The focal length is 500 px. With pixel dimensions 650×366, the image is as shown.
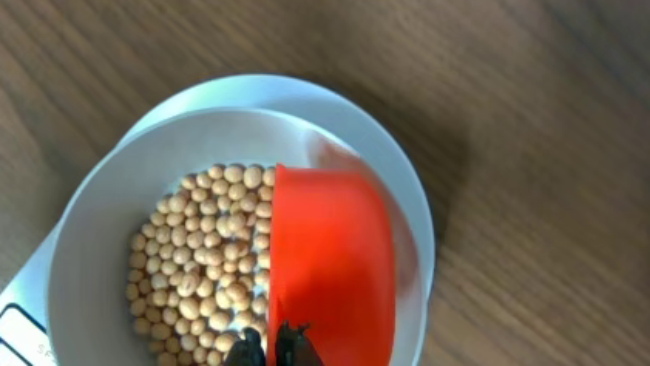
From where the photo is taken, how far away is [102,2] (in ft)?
0.79

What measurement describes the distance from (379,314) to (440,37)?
6.90 inches

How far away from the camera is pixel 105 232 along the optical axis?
17.2 cm

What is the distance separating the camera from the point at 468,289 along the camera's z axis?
0.24 metres

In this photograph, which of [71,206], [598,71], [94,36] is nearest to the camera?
[71,206]

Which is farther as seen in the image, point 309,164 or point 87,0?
point 87,0

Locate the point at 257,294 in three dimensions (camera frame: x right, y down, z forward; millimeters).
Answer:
(-26, 42, 189)

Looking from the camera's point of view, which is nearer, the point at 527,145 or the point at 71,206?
the point at 71,206

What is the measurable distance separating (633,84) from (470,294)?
0.416 ft

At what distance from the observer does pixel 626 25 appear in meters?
0.26

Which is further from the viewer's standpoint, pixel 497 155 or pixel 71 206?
pixel 497 155

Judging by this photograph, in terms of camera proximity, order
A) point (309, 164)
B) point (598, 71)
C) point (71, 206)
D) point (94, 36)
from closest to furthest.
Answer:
point (71, 206)
point (309, 164)
point (94, 36)
point (598, 71)

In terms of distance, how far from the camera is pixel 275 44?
9.68 inches

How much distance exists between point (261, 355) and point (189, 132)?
9.9 cm

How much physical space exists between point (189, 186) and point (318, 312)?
100 millimetres

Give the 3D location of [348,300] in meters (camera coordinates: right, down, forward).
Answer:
(0.005, 0.026, 0.112)

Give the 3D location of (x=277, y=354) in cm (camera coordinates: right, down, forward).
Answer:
(-0.8, 2.8, 8.2)

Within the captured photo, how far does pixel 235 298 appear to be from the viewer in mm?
185

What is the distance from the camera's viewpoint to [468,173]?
24.9cm

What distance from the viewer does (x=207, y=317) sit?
0.616 ft

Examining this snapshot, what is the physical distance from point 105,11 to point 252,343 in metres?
0.21

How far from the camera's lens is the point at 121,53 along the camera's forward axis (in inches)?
9.39

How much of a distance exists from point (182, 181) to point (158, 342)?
0.206ft
